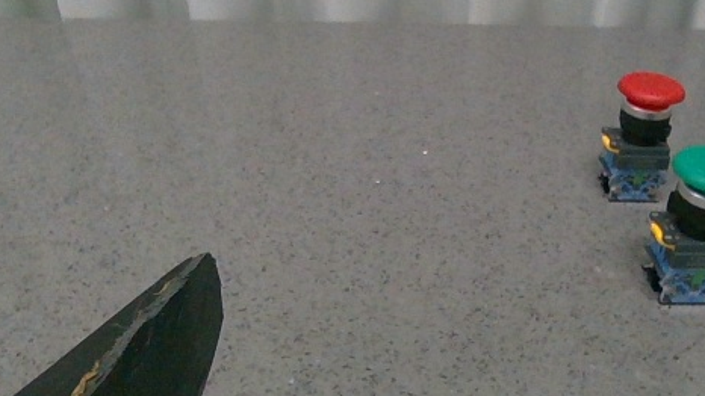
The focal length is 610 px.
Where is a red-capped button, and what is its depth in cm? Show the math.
Location: (652, 91)
Opposite edges: (621, 90), (684, 90)
Size in pixels = 684 - 621 = 63 px
True size ≈ 3.5 cm
Depth = focal length · true size / size in pixels = 610 · 3.5 / 63 = 33.9 cm
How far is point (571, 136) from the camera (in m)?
0.452
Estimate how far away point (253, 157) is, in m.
0.422
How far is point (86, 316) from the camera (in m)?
0.292
